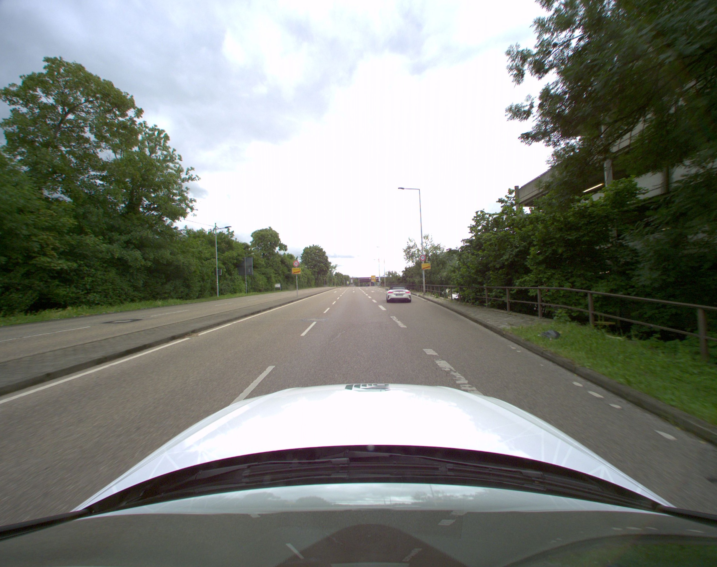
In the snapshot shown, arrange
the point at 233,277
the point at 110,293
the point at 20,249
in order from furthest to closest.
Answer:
the point at 233,277 → the point at 110,293 → the point at 20,249

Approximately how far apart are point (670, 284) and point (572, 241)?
346 cm

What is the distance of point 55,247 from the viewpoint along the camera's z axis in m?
13.1

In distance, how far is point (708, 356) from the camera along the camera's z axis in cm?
506

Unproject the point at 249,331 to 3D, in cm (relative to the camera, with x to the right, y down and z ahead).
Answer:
(-364, 155, 859)

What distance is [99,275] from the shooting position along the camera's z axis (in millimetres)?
15465

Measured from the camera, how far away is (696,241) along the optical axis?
6809mm

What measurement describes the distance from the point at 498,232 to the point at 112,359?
1397 centimetres

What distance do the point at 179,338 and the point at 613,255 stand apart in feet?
50.2

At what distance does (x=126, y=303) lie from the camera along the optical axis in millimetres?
17021

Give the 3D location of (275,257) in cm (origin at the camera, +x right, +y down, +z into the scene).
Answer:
(-1792, -487, 5434)

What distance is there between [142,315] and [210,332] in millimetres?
8159

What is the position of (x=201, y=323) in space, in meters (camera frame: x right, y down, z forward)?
(-5.83, 1.48, 9.65)

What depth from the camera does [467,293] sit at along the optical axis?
15244mm

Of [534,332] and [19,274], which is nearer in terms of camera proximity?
[534,332]

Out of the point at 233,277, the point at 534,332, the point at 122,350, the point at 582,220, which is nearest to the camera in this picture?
the point at 122,350

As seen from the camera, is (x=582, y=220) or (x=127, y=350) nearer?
(x=127, y=350)

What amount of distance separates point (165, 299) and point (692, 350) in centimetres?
2780

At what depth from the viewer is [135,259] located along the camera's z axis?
17.0 meters

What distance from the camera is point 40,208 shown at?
14227mm

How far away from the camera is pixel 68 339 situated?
753 centimetres

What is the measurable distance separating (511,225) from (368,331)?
8977 mm

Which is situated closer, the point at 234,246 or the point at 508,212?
the point at 508,212
